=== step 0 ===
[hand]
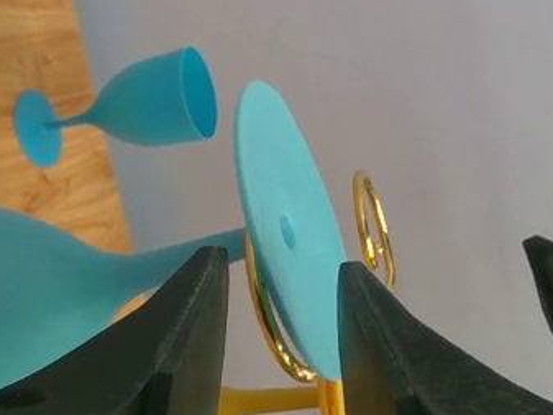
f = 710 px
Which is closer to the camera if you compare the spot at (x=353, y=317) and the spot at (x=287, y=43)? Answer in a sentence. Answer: The spot at (x=353, y=317) is closer.
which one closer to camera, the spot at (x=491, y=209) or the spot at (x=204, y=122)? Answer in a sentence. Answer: I'd say the spot at (x=204, y=122).
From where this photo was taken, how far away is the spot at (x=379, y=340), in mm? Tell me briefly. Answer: 96 millimetres, roughly.
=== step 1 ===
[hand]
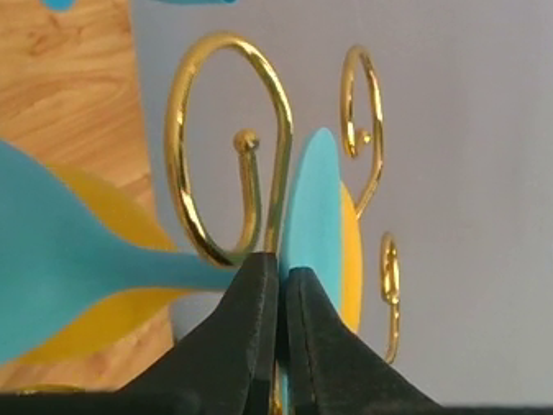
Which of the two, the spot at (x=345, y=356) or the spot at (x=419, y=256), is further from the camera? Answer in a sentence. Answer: The spot at (x=419, y=256) lies farther out.
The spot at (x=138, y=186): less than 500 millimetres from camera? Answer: nope
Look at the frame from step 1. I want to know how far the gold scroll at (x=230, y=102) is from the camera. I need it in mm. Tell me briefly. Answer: 823 millimetres.
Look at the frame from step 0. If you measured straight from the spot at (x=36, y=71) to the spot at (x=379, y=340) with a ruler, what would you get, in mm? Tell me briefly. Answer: About 648 millimetres, straight-line.
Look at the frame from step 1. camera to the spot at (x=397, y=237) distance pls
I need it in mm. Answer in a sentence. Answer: The camera is 820 millimetres from the spot at (x=397, y=237).
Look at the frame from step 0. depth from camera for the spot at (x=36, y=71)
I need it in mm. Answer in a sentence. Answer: It's about 677 millimetres away.
